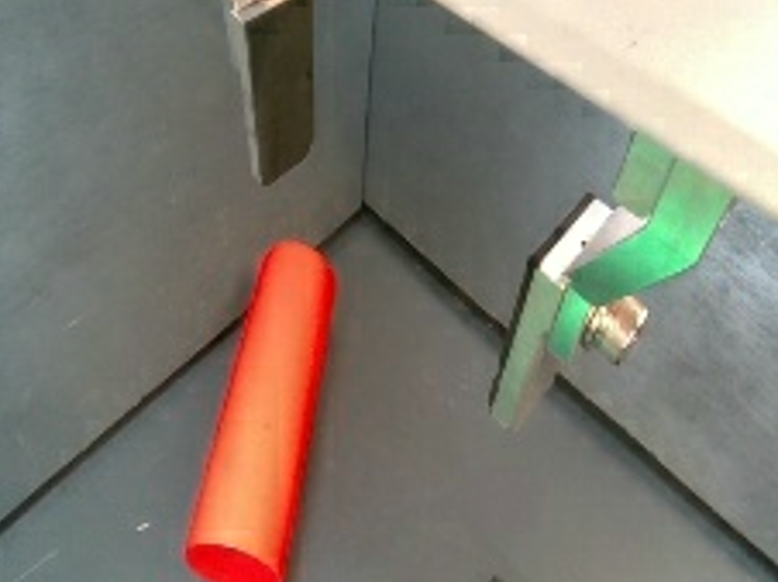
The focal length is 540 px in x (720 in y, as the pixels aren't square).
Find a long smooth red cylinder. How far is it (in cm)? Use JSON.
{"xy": [242, 521], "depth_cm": 25.2}
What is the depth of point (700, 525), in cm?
30.0
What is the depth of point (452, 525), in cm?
30.1
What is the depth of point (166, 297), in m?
0.335
